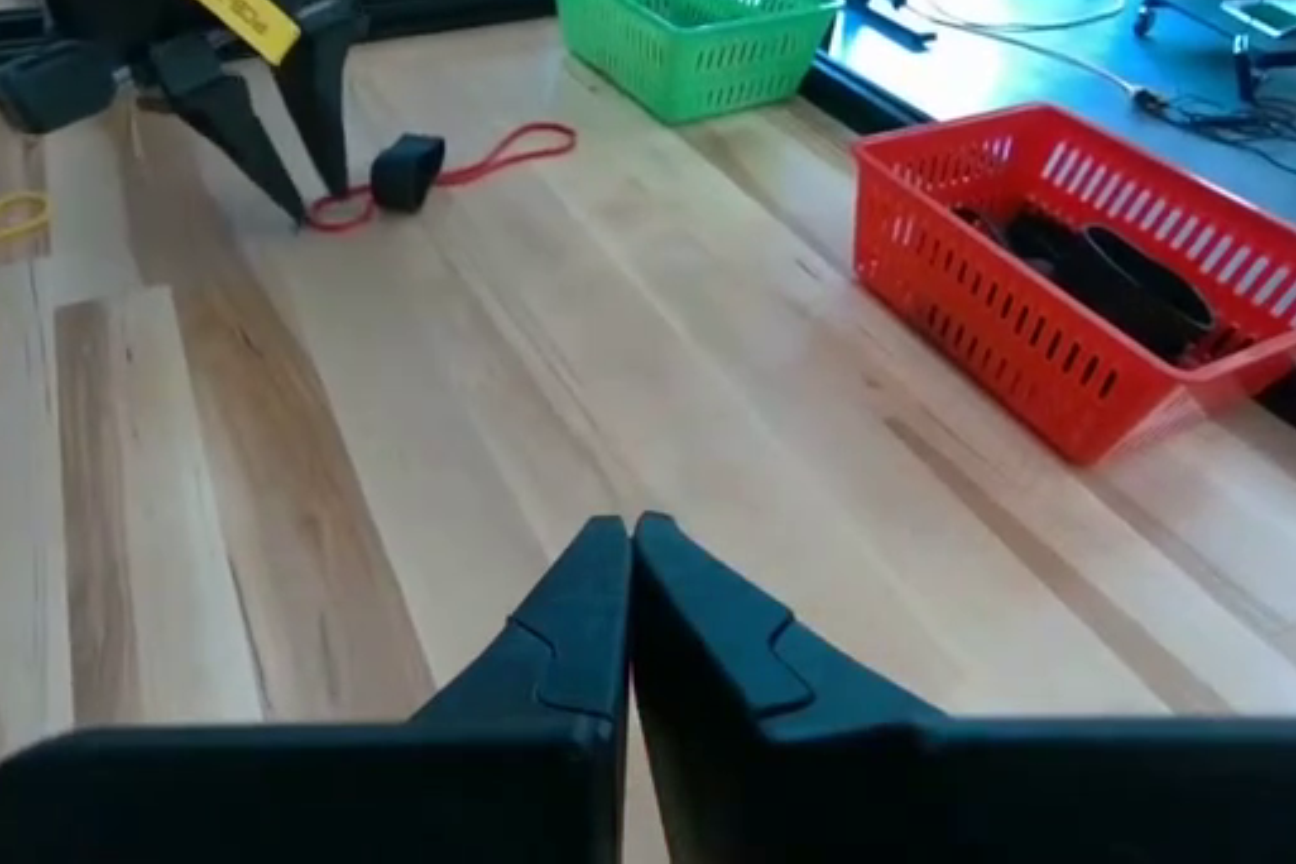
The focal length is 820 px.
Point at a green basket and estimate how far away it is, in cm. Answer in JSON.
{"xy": [635, 13], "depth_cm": 42.8}
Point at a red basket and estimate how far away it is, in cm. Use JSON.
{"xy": [1102, 397], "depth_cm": 25.8}
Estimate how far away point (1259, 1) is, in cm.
263.0
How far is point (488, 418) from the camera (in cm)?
28.9
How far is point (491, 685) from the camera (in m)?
0.061
